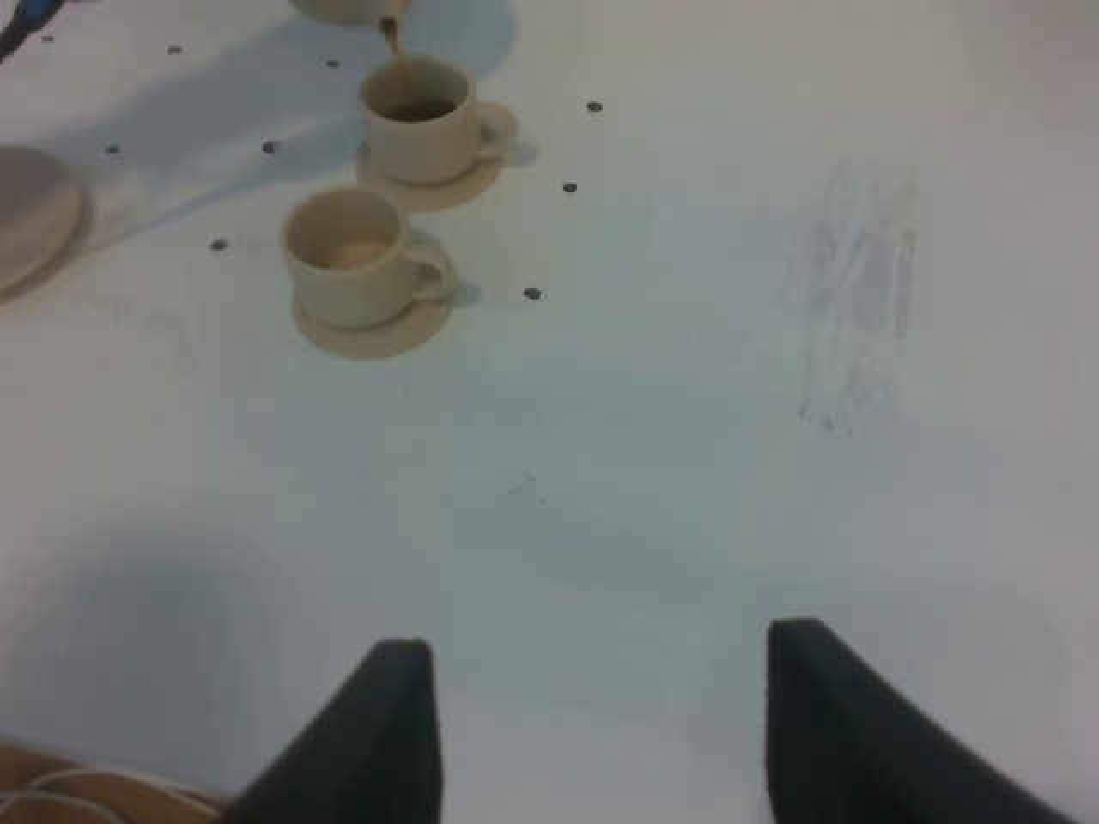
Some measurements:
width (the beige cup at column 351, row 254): 54mm.
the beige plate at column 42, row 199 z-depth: 522mm.
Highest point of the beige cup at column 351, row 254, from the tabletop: 47mm.
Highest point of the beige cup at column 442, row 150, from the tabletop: 46mm.
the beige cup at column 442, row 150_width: 72mm.
